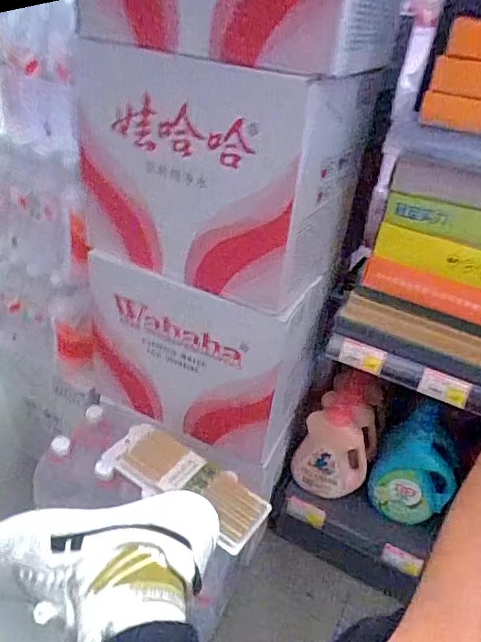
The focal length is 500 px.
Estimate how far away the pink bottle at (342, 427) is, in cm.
101.0
